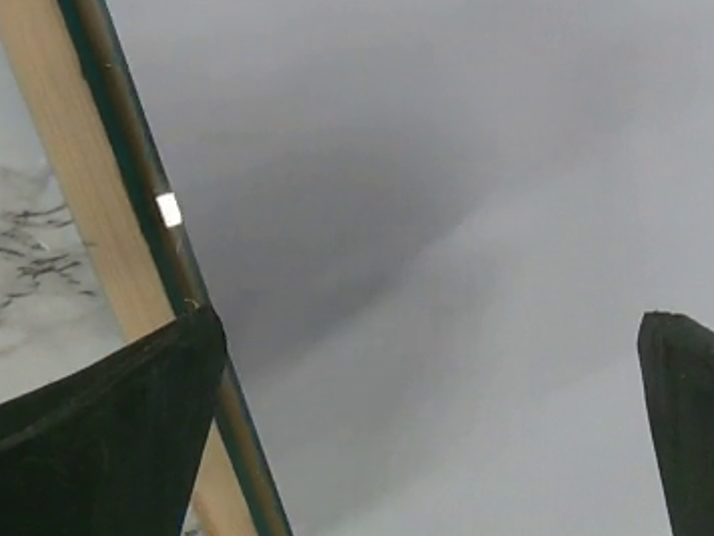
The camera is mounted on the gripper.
Input: Checking: how far is pixel (149, 17) from my camera right now? (Unit: cm) Roughly is fine.
Output: about 20 cm
Input: Please determine how far apart pixel (410, 115) and pixel (712, 434) are. (Unit: cm) Roughly is fine.
Output: about 13 cm
Input: Distance of pixel (524, 442) from the lens? (Unit: cm) Roughly is fine.
Output: about 27 cm
Input: Guess how far pixel (175, 233) is from the lens. (Unit: cm) Roughly is fine.
Output: about 23 cm
Input: From the camera's point of view, is pixel (712, 434) or pixel (309, 312) farther away?
Output: pixel (309, 312)
